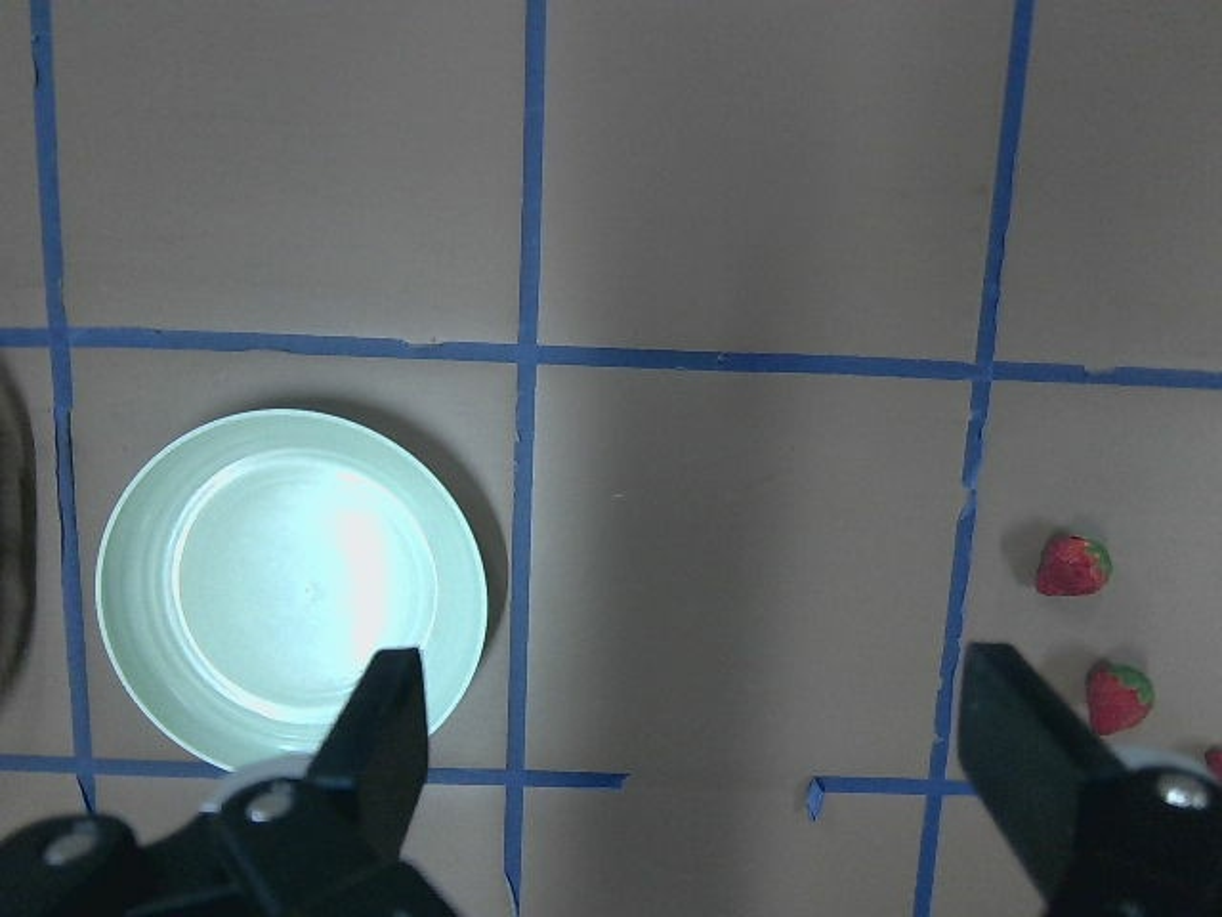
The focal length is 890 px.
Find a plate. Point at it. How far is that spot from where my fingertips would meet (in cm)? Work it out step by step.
Where the fingertips would meet: pixel (690, 671), depth ≈ 15.9 cm
Plate: pixel (281, 545), depth ≈ 46.6 cm
Ahead = object depth - fingertip depth = 46.6 - 15.9 = 30.7 cm
Right of the fingertips ≈ -19.1 cm
Down from the fingertips ≈ 0.9 cm
Distance = √(ahead² + right² + down²) = √(30.7² + (-19.1)² + 0.9²) = 36.2 cm
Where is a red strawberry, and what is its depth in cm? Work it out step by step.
Pixel: (1075, 564)
Edges: (1074, 535), (1074, 595)
Size in the image = 595 - 535 = 60 px
Physical size ≈ 3.1 cm
Depth = focal length · physical size / size in the image = 890 · 3.1 / 60 = 46.0 cm
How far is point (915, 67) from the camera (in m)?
0.438
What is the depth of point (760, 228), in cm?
45.0
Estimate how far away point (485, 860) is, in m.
0.506
